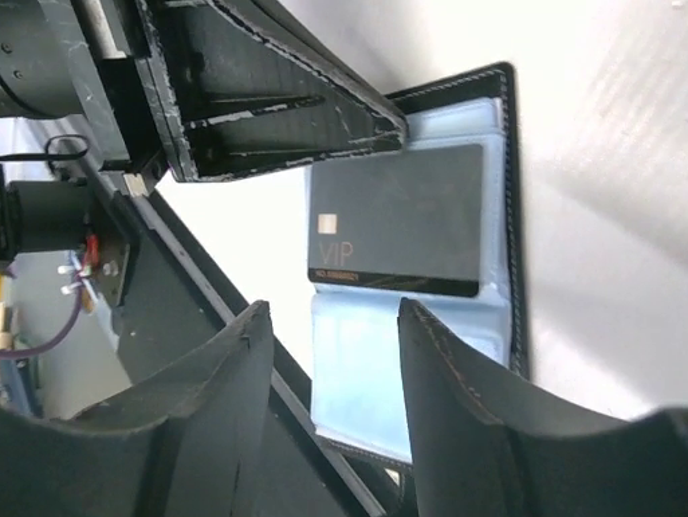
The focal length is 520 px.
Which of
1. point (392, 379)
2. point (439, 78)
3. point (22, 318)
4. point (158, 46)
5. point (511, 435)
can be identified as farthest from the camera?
point (22, 318)

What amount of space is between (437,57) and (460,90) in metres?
0.020

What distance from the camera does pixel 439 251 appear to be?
0.641 ft

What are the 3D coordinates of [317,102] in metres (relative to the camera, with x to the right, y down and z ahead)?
(-0.010, -0.055, 0.184)

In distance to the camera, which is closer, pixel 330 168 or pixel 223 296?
pixel 330 168

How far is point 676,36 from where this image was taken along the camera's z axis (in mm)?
145

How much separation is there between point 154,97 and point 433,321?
0.387 ft

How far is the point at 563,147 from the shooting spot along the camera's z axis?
0.170 metres

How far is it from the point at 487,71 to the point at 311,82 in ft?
0.206

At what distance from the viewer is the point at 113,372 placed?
0.474m

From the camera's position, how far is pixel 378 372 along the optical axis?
22.8cm

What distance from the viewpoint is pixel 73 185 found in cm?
45.4

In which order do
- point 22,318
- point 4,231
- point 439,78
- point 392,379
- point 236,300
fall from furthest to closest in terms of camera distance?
point 22,318, point 4,231, point 236,300, point 392,379, point 439,78

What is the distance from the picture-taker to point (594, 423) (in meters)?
0.067

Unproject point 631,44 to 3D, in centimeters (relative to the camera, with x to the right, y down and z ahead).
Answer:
(8.5, -6.3, 15.4)

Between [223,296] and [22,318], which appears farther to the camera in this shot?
[22,318]

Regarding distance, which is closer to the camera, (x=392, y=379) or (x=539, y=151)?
(x=539, y=151)

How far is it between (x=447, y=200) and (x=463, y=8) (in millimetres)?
72

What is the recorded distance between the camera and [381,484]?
24.5cm

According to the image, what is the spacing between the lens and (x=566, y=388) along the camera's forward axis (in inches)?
6.93

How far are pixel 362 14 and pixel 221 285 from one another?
0.184 meters

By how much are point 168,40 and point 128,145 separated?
37 millimetres

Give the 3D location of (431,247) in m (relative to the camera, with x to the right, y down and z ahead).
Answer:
(0.033, -0.004, 0.198)
